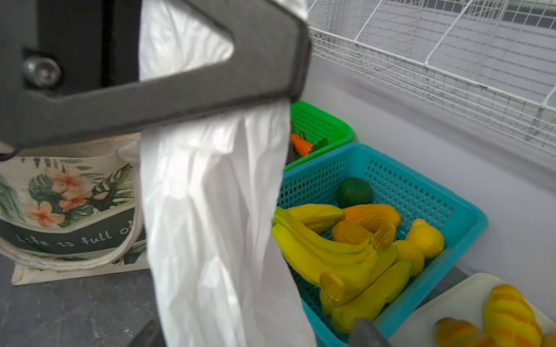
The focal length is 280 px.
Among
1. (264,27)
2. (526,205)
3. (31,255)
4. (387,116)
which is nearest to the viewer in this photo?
(264,27)

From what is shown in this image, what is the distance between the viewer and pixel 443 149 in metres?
0.530

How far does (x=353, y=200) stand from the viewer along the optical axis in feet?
1.842

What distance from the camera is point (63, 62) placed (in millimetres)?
70

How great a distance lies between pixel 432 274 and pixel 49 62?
41.6cm

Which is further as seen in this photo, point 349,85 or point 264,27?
point 349,85

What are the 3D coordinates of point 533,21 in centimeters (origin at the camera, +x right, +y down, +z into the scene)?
(32.2, -18.0, 38.3)

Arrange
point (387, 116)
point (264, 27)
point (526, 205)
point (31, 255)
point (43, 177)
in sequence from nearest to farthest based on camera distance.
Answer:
point (264, 27), point (43, 177), point (31, 255), point (526, 205), point (387, 116)

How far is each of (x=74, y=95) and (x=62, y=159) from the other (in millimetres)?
259

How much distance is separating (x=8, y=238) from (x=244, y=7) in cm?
41.4

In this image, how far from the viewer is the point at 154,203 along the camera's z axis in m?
0.074

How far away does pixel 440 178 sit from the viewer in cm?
54.7

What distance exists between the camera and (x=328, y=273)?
34.8 centimetres

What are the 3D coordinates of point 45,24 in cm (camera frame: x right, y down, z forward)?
(-5.6, -3.4, 6.4)

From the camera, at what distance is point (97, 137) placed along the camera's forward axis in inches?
2.75

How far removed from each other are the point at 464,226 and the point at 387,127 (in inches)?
8.80

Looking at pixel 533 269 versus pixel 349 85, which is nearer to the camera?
pixel 533 269

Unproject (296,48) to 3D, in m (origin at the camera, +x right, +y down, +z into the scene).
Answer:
(0.004, -0.025, 0.060)

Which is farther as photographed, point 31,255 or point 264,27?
point 31,255

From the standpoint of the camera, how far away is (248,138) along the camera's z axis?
0.071m

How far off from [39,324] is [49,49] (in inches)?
18.12

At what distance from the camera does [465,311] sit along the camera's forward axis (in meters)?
0.449

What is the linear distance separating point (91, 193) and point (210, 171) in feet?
1.016
